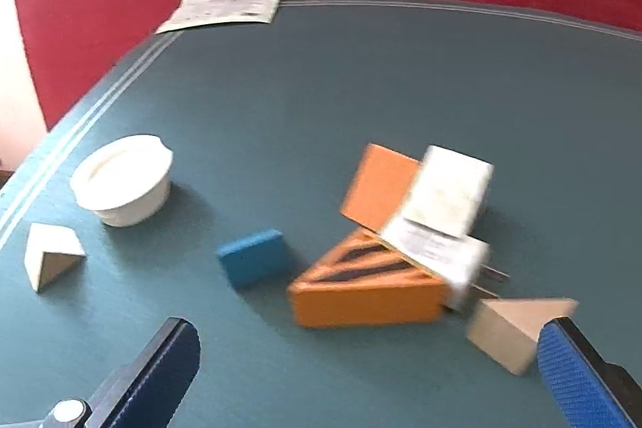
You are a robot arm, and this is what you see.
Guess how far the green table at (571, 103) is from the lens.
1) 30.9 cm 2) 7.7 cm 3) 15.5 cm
1
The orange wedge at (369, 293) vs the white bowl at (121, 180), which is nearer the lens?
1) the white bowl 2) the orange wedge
2
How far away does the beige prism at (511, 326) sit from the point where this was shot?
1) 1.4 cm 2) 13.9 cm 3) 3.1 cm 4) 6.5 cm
2
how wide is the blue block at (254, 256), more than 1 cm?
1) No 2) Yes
2
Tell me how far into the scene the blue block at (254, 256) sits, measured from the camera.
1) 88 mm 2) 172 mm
2
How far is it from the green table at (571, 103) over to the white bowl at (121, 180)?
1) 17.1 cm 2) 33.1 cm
2
